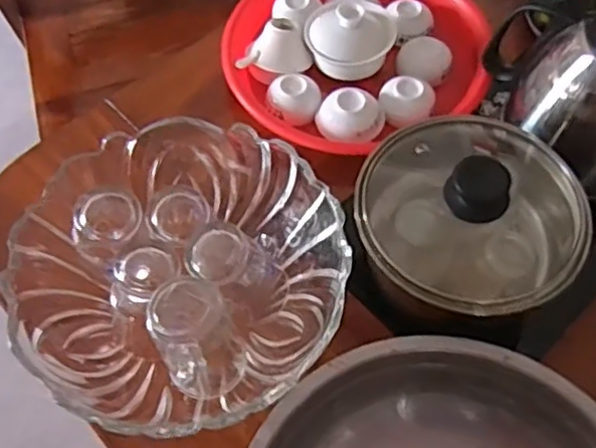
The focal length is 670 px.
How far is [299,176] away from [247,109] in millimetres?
142

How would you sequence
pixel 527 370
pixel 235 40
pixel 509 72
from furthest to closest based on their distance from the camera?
pixel 235 40
pixel 509 72
pixel 527 370

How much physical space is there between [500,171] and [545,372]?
0.135m

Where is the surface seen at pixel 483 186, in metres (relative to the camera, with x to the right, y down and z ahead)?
(0.126, -0.026, 0.460)

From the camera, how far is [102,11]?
4.072ft

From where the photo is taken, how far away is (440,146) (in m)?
0.511

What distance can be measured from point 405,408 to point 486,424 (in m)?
0.055

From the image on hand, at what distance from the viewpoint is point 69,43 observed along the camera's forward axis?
116.5cm

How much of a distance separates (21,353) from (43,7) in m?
1.033

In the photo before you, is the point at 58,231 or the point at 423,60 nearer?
the point at 58,231

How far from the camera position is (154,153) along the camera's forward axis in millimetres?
541

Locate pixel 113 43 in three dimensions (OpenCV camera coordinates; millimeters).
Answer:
(-342, -334, 1216)

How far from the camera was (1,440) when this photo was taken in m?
1.169

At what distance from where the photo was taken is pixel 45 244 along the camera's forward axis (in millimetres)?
477

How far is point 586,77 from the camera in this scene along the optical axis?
51.9 centimetres

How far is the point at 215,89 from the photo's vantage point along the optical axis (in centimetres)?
65.7

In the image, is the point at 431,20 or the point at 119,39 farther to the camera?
the point at 119,39

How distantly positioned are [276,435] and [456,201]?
0.655ft

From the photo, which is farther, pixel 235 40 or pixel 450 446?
pixel 235 40

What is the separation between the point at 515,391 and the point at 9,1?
1083 millimetres

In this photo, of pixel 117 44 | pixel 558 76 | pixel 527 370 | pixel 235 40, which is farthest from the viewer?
pixel 117 44

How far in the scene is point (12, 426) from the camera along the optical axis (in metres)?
1.178

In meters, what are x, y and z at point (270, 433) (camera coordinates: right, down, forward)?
(-0.017, 0.133, 0.429)
